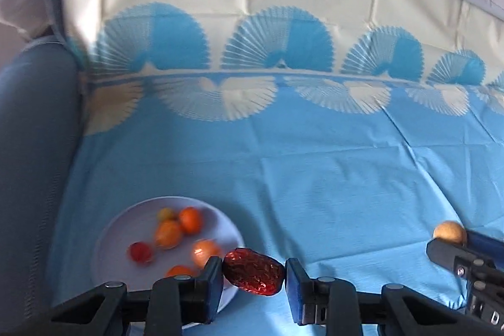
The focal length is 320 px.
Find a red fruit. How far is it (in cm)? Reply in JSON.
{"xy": [251, 271], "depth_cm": 13.7}
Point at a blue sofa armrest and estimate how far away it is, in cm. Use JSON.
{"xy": [1, 178], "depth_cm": 30.0}
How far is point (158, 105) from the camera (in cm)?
61.4
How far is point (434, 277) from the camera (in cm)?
39.2
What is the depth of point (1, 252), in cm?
26.2
